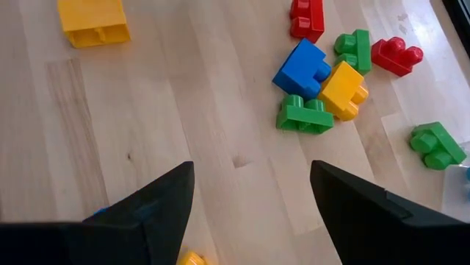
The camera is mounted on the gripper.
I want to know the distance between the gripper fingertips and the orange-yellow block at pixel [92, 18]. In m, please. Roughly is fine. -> About 0.26 metres.
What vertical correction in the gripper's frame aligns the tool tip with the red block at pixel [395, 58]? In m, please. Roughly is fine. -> It's 0.03 metres up.
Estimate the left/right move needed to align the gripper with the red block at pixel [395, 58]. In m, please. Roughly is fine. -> That's 0.23 metres right.
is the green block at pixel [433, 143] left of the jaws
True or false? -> False.
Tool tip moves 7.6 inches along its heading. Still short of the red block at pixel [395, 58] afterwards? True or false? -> True.
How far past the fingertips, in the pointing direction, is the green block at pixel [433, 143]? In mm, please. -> Around 212 millimetres to go.
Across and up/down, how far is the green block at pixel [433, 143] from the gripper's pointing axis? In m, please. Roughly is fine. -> Shift 0.27 metres right and 0.08 metres down.
